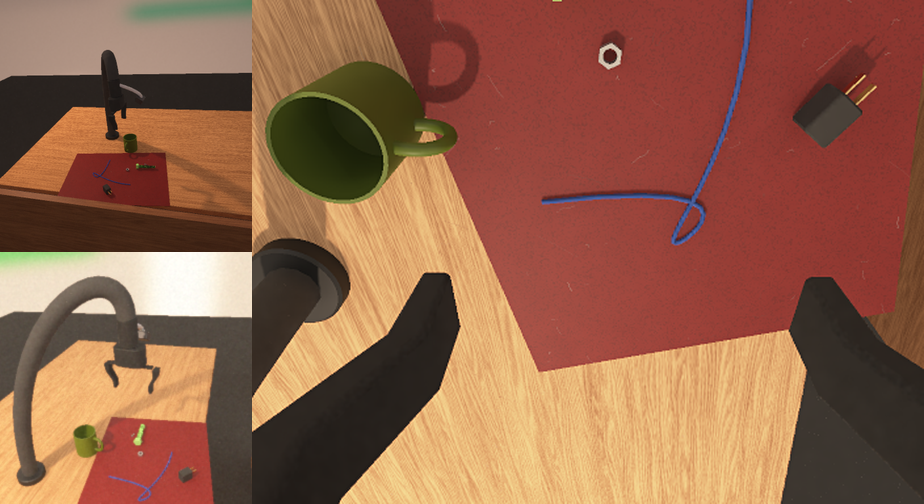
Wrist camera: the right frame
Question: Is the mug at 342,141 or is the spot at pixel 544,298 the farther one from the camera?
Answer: the spot at pixel 544,298

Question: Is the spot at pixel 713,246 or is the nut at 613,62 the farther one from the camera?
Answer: the spot at pixel 713,246

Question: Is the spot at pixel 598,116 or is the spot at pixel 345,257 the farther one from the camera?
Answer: the spot at pixel 345,257

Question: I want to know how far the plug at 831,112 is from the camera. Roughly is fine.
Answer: about 36 centimetres

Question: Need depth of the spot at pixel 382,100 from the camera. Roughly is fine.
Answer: about 34 centimetres

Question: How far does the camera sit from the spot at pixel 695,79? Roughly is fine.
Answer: about 38 centimetres

